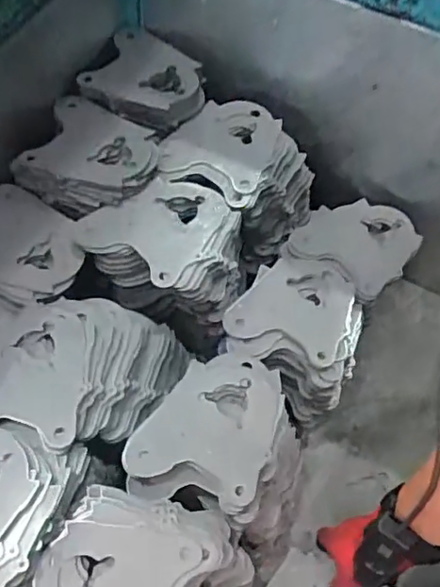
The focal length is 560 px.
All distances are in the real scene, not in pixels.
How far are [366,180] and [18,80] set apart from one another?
1.618ft

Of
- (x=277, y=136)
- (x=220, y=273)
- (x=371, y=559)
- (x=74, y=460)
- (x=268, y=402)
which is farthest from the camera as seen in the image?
(x=277, y=136)

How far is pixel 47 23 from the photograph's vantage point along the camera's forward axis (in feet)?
2.43

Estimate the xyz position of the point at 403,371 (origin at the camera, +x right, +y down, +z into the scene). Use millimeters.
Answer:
(271, 117, 836)

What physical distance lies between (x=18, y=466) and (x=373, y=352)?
55.3 cm

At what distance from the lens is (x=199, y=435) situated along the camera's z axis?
56.1 cm

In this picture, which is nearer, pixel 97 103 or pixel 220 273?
pixel 220 273

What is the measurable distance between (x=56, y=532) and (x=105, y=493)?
57 mm

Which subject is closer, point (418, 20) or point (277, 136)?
point (418, 20)

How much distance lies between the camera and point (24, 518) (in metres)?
0.47

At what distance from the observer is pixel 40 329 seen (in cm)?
57.9

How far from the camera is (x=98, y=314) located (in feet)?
1.97

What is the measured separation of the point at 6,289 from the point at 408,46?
1.795ft

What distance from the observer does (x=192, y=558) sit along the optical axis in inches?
18.60

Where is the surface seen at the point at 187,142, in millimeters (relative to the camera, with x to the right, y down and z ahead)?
(-44, -193, 764)

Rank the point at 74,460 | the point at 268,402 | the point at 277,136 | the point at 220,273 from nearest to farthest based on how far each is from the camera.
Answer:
1. the point at 74,460
2. the point at 268,402
3. the point at 220,273
4. the point at 277,136

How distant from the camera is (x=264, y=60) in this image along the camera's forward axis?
84.9 cm

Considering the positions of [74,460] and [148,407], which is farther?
[148,407]

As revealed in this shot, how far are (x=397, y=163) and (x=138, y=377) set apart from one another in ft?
1.49

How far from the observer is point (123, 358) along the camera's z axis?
56.9 centimetres

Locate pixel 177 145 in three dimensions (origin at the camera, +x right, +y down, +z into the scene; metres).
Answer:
(-0.056, -0.189, 0.760)

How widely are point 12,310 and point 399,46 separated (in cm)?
54.7

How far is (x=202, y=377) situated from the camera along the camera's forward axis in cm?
59.6
